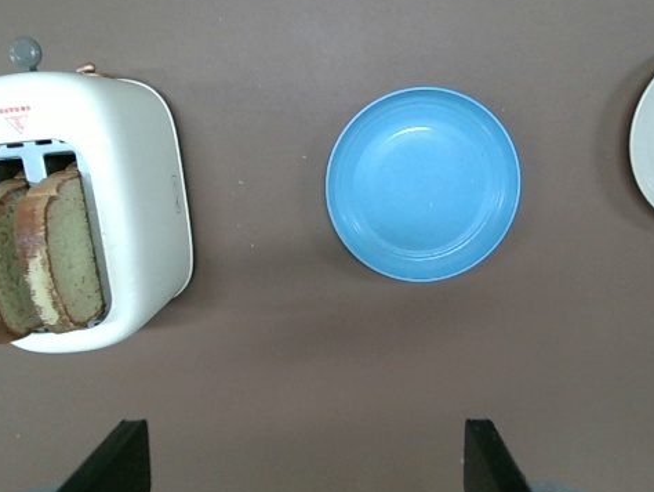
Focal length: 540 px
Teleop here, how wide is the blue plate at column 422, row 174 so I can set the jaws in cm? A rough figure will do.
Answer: 20 cm.
